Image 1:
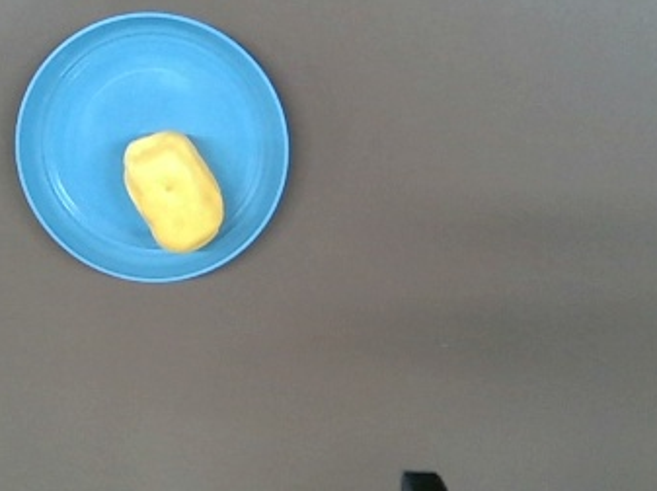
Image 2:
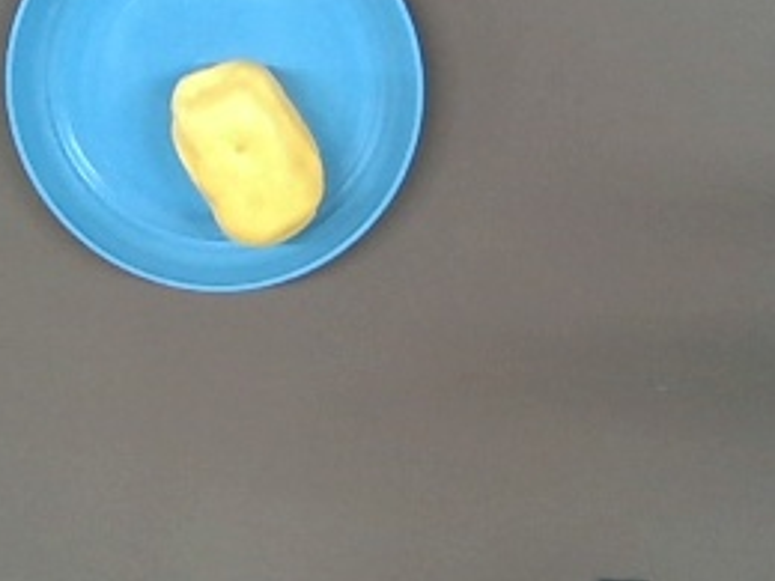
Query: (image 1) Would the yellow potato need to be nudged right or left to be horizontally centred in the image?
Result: Right
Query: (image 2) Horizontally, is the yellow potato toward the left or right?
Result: Left
